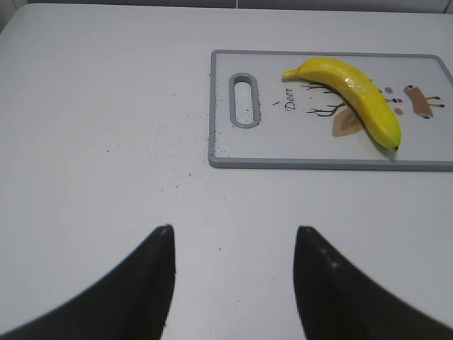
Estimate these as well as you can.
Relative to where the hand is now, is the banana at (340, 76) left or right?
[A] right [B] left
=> [A] right
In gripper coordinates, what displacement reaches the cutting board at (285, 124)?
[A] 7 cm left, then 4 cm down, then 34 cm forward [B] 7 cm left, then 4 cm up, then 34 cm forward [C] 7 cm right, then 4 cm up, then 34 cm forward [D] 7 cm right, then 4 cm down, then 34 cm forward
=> [D] 7 cm right, then 4 cm down, then 34 cm forward
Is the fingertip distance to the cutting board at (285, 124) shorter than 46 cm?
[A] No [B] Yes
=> [B] Yes
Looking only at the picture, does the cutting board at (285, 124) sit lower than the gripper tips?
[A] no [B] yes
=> [A] no
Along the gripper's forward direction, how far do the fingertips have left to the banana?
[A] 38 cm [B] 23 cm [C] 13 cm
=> [A] 38 cm
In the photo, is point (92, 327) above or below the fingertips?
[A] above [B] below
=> [B] below
